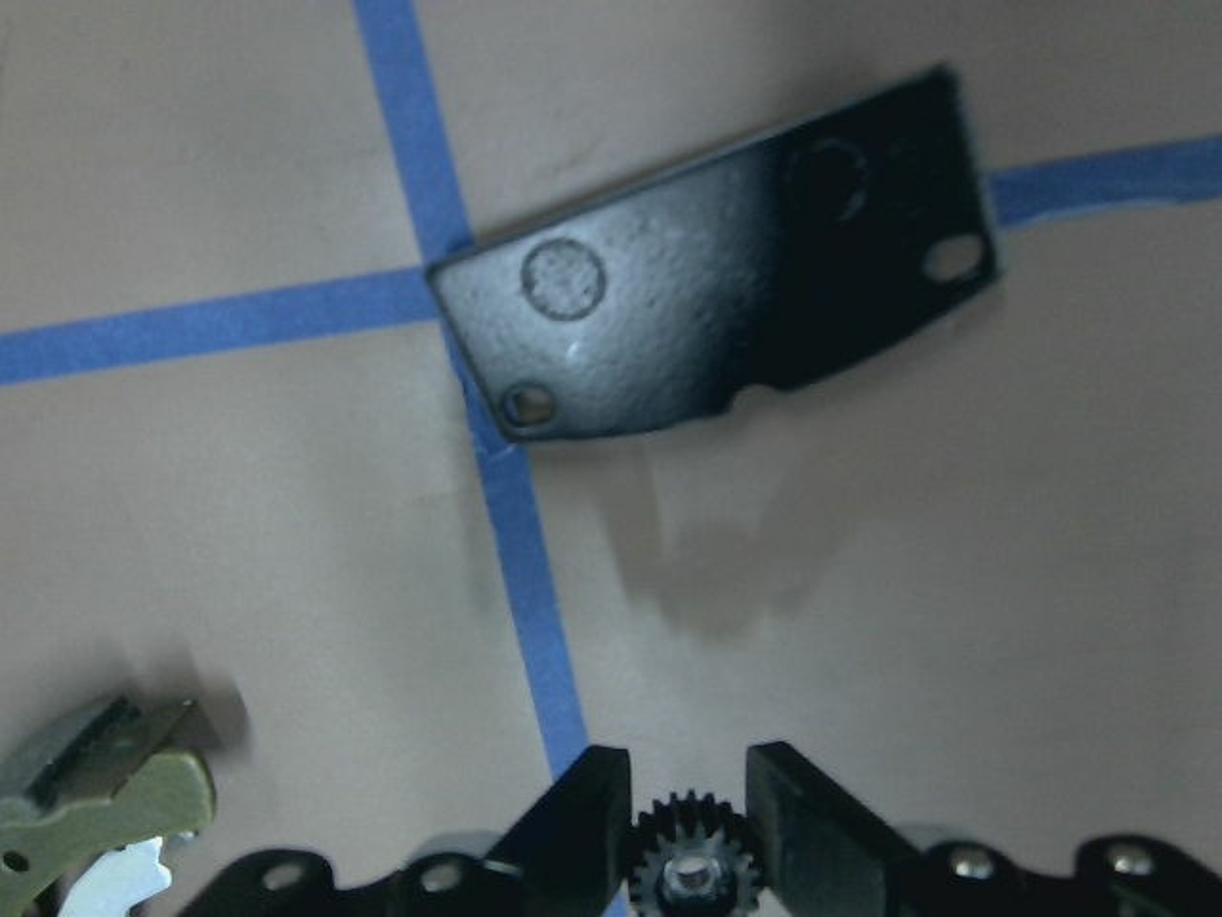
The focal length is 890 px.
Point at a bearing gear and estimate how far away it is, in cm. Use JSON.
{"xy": [694, 845], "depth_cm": 13.3}
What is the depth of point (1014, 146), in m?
0.134
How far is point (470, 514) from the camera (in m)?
0.162
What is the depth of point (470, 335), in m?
0.143
